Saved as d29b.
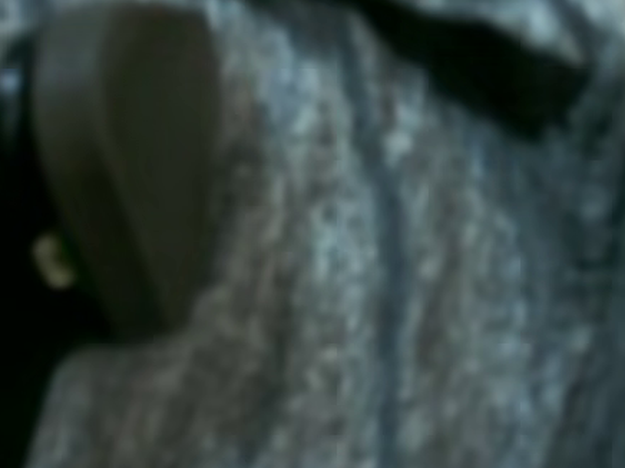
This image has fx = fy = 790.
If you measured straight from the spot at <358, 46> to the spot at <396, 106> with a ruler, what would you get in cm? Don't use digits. One centimetre.
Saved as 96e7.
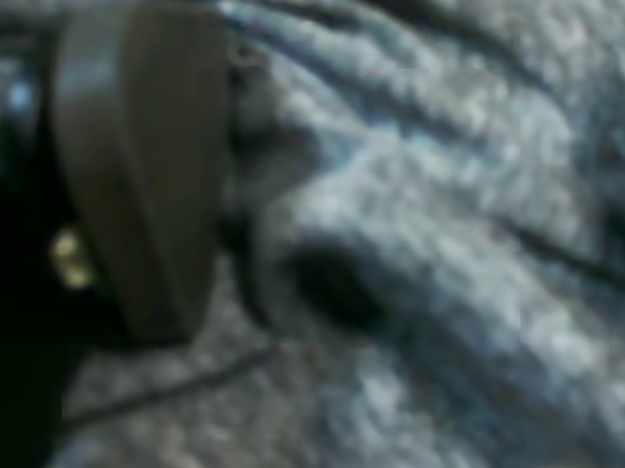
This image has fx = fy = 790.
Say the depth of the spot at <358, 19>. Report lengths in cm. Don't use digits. Ten centimetres.
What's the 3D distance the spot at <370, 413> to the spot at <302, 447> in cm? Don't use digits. One centimetre.
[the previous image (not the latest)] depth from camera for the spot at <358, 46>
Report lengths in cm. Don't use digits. Ten centimetres.
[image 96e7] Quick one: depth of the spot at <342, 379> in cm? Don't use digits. Ten centimetres.
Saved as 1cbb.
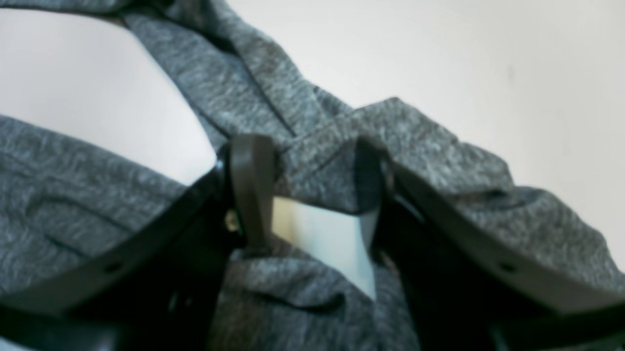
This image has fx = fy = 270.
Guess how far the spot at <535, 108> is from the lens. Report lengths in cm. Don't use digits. Fourteen centimetres.
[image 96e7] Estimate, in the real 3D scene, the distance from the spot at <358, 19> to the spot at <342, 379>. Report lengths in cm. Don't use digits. Five centimetres.
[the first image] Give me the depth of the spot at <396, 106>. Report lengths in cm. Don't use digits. Ten centimetres.
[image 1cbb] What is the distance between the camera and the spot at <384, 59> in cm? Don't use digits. Fifteen centimetres.
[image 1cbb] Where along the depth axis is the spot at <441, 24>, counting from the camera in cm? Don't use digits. Fifteen centimetres.
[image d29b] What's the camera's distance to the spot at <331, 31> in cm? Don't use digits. Ten centimetres.
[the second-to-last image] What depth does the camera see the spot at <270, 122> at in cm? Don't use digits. Ten centimetres.
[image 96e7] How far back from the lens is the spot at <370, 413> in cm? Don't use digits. Ten centimetres.
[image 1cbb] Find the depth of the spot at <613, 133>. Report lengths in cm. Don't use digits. Fourteen centimetres.
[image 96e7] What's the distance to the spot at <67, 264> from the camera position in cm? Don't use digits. Nine centimetres.
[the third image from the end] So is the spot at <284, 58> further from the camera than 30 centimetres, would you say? No.
